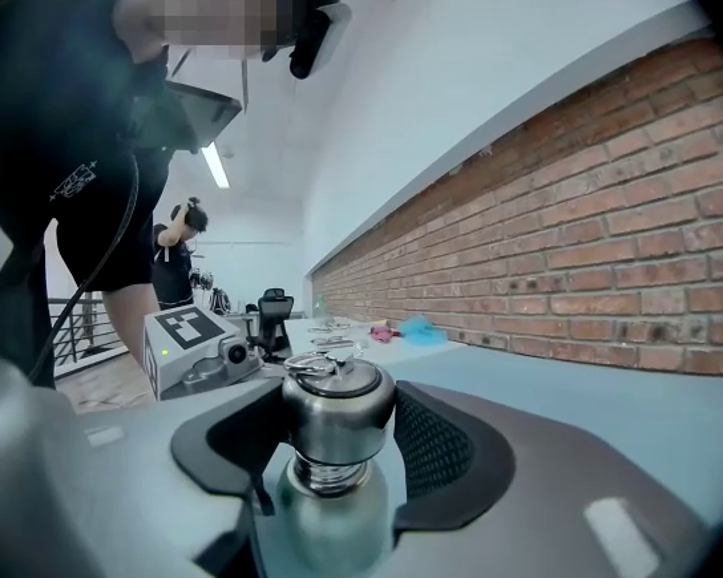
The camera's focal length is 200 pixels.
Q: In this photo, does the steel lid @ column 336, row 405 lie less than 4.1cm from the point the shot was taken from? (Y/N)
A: N
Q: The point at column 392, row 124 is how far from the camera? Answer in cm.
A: 81cm
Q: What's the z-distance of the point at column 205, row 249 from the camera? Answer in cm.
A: 313cm
